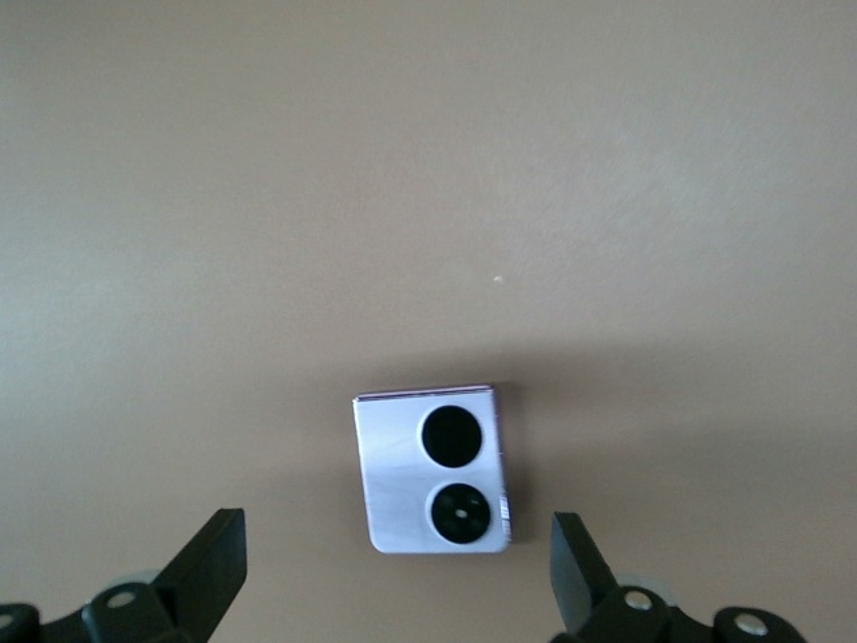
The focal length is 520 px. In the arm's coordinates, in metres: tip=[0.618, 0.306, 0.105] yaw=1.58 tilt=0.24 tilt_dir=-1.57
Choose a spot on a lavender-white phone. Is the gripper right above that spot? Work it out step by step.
Lavender-white phone: pixel (431, 472)
Spot straight below the gripper: (458, 435)
Offset right in the picture ~ -0.014 m
Offset up in the picture ~ -0.020 m
Picture right, in the arm's axes = (cos(yaw), sin(yaw)) = (cos(1.58), sin(1.58)) = (-0.009, 1.000)
Picture up, in the arm's axes = (-sin(yaw), cos(yaw)) = (-1.000, -0.009)
Move = offset right * picture right + offset up * picture up = -0.014 * (-0.009, 1.000) + (-0.020) * (-1.000, -0.009) = (0.020, -0.014) m
New position = tip + move = (0.618, 0.306) + (0.020, -0.014) = (0.638, 0.292) m
Distance to move = sqrt(0.020**2 + (-0.014)**2) = 0.024 m
Lined up (within 0.02 m)? 0.024 >= 0.02, so no
